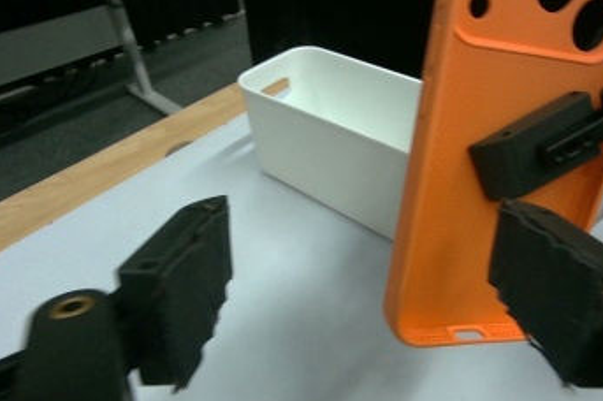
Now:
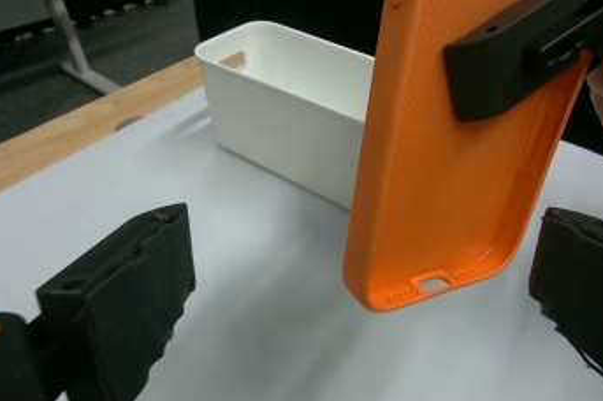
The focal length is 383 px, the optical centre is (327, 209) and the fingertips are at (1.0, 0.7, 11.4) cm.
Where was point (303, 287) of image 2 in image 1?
[345, 314]
